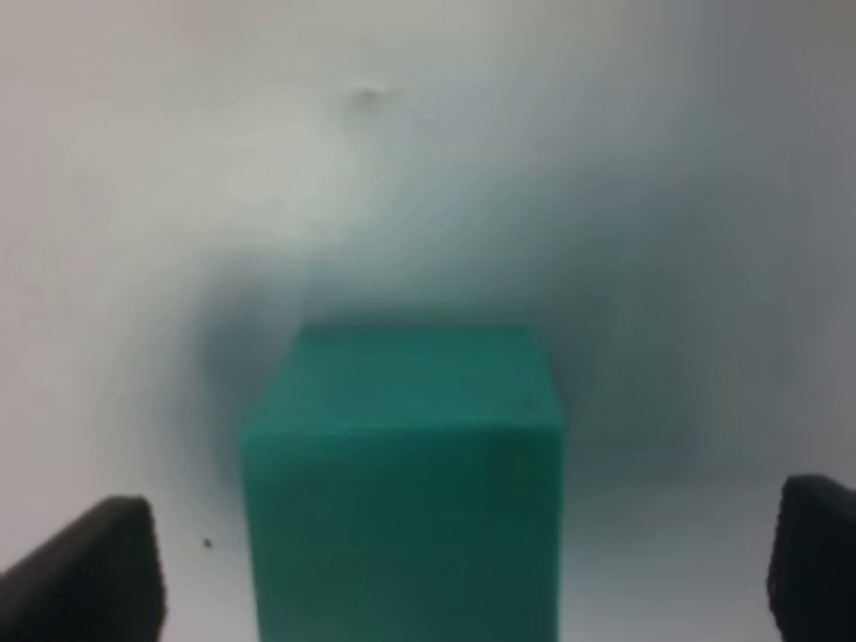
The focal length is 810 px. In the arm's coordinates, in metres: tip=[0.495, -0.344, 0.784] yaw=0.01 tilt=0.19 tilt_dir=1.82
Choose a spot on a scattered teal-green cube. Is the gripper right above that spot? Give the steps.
Scattered teal-green cube: at (400, 482)
Where the gripper would land: (447, 524)
Offset right in the picture ≈ -0.007 m
Offset up in the picture ≈ 0.012 m
Picture right, in the arm's axes = (cos(yaw), sin(yaw)) = (cos(0.01), sin(0.01)) = (1.000, 0.010)
Picture up, in the arm's axes = (-sin(yaw), cos(yaw)) = (-0.010, 1.000)
Move = offset right · picture right + offset up · picture up = -0.007 · (1.000, 0.010) + 0.012 · (-0.010, 1.000) = (-0.007, 0.012) m
Goal = tip + move = (0.495, -0.344) + (-0.007, 0.012) = (0.488, -0.332) m
Length of the move = √((-0.007)² + 0.012²) = 0.014 m
Lined up (within 0.02 m)? 0.014 < 0.02, so yes
